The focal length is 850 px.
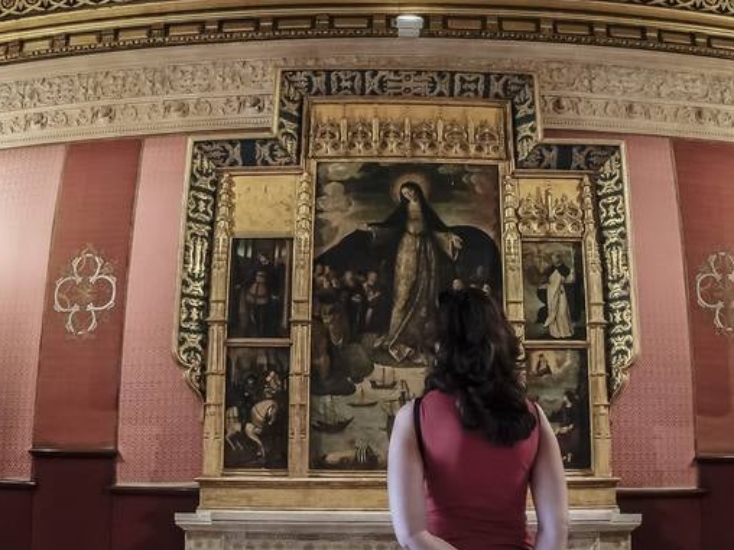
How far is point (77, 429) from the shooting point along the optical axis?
7390 mm

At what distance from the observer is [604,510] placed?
6.17m

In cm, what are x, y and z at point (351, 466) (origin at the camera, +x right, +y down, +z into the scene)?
(-12, 159, 680)

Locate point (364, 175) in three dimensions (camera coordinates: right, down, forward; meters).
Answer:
(-0.01, -0.84, 7.76)

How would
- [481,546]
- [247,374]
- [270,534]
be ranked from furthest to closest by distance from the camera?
[247,374] → [270,534] → [481,546]

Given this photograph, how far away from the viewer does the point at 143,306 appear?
25.1 feet

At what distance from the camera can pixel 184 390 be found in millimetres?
7390

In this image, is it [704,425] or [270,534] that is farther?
[704,425]

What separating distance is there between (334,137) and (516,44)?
1.93m

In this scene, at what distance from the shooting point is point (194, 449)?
724 centimetres

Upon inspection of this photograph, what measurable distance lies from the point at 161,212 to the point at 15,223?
1.39 m

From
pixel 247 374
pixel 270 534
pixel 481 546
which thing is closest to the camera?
pixel 481 546

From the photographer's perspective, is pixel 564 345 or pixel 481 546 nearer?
pixel 481 546

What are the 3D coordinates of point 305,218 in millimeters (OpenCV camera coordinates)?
(-532, -448, 7581)

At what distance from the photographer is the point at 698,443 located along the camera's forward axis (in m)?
7.40

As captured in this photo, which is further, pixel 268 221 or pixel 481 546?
pixel 268 221

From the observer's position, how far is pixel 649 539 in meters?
7.13

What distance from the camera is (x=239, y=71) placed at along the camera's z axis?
27.0 ft

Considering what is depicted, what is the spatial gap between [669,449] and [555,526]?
5486 mm

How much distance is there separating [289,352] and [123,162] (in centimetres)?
252

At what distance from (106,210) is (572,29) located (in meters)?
4.61

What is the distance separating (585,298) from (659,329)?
80 cm

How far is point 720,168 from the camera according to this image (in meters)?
8.24
